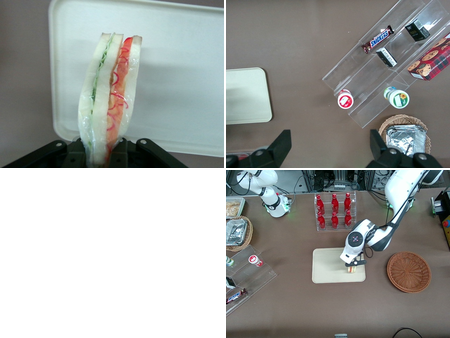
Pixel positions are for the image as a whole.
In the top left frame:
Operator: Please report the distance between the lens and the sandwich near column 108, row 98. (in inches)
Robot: Looks like 4.6 inches.
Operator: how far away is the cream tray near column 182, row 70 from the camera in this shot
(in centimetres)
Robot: I'd say 23.4 centimetres.
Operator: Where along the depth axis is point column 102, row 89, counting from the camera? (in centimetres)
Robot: The camera is 11.7 centimetres from point column 102, row 89.
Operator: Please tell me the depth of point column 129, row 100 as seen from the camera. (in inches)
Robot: 4.5 inches, roughly.
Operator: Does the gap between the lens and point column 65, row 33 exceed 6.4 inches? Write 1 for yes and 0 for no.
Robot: 1
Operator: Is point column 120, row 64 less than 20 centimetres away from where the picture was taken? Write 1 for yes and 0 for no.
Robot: 1
